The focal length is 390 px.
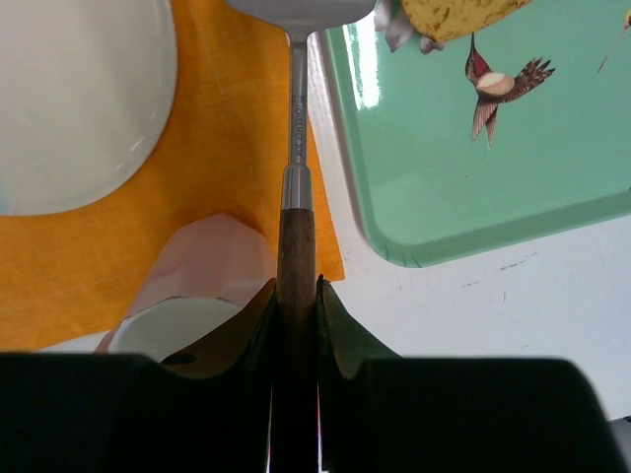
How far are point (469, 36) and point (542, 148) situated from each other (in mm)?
99

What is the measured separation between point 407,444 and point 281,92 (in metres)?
0.228

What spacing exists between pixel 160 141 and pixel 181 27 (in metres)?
0.066

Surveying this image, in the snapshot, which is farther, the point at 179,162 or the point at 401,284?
the point at 401,284

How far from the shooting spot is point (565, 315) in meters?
0.368

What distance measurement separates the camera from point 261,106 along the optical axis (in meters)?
0.233

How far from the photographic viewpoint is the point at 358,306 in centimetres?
32.9

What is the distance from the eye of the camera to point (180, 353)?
7.6cm

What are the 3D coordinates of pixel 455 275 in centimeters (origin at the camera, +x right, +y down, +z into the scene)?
(11.7, 2.8, 32.5)

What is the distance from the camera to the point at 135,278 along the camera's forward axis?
0.281m

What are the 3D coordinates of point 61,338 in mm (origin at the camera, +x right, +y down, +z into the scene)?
(-200, 76, 301)

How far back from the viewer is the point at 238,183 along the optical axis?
0.257 meters

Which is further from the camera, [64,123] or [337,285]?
[337,285]

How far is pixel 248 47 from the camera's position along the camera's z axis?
21.6 centimetres

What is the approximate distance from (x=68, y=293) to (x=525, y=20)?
1.164 ft

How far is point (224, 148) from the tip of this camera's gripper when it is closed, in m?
0.132

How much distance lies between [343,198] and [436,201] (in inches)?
2.72

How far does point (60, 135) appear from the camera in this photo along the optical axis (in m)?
0.224

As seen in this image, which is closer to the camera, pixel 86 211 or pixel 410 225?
pixel 86 211

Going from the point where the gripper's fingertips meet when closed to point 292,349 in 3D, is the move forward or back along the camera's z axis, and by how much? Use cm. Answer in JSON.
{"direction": "back", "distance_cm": 4.3}

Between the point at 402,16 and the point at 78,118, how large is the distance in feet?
0.645

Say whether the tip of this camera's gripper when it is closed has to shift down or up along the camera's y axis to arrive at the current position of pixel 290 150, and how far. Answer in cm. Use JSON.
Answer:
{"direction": "up", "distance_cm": 4.6}

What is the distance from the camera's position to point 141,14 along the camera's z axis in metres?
0.200

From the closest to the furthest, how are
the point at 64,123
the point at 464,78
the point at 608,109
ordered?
the point at 64,123 → the point at 464,78 → the point at 608,109

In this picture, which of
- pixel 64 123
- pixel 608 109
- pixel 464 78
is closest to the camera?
pixel 64 123

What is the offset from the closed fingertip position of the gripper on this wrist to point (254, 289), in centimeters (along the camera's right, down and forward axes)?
(-2.4, 0.6, 4.1)

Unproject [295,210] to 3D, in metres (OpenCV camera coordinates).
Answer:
(-0.006, -0.010, 0.118)
